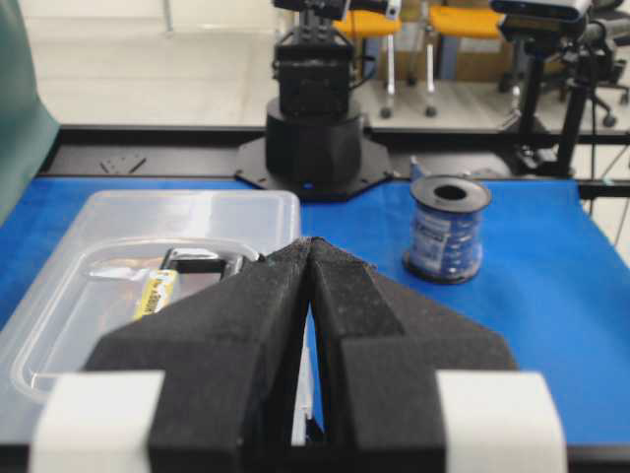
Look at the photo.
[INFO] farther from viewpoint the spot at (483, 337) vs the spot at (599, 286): The spot at (599, 286).
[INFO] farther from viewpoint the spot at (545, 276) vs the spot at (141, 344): The spot at (545, 276).
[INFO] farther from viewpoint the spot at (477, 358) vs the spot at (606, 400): The spot at (606, 400).
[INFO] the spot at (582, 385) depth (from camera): 0.090 m.
